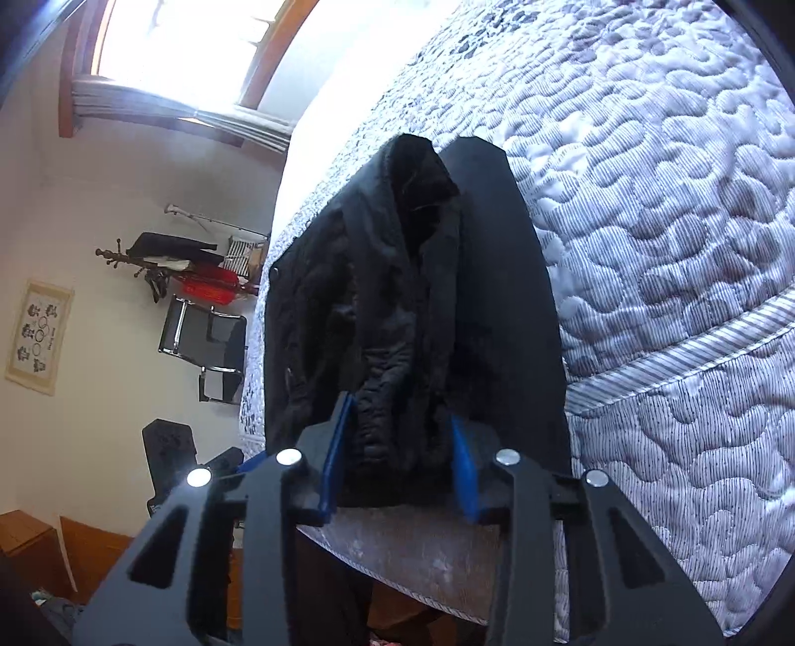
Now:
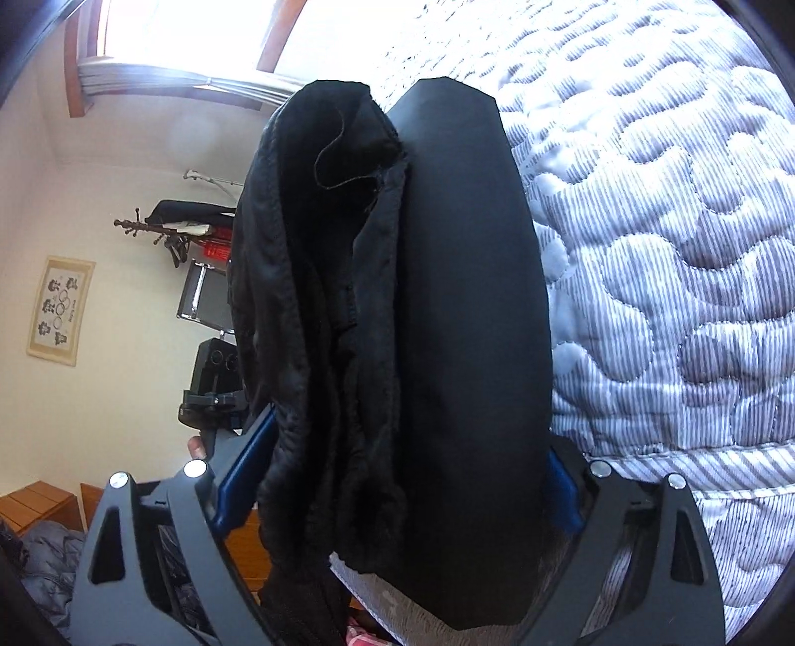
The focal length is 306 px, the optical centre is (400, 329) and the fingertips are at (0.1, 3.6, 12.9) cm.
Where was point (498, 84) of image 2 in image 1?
[504, 136]
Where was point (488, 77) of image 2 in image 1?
[496, 130]
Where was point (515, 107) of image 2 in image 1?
[520, 153]
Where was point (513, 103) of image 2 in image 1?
[518, 150]
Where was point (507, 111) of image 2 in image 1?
[513, 156]
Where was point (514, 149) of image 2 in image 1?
[520, 183]
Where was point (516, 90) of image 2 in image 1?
[519, 141]
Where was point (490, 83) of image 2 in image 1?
[498, 134]
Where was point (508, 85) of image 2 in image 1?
[513, 137]
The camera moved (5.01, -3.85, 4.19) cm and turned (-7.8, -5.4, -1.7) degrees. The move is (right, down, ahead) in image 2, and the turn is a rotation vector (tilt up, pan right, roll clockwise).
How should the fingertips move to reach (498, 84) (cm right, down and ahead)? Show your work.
Match in image 1: (504, 136)
Lens distortion: too large to triangulate
Depth by eye ≈ 12.2 cm
Right of the camera ≈ 5.4 cm
Down from the camera ≈ -13.5 cm
From the fingertips = (right, down, depth) - fingertips = (5.4, -13.5, 12.2) - (0.1, 3.6, 12.9) = (5.3, -17.1, -0.7) cm
Between the fingers? no
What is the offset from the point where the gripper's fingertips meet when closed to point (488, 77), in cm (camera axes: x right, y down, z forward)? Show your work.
Match in image 1: (496, 130)
Lens distortion: too large to triangulate
Depth by eye ≈ 13.0 cm
Right of the camera ≈ 5.2 cm
Down from the camera ≈ -14.9 cm
From the fingertips = (right, down, depth) - fingertips = (5.2, -14.9, 13.0) - (0.1, 3.6, 12.9) = (5.1, -18.5, 0.1) cm
Between the fingers? no
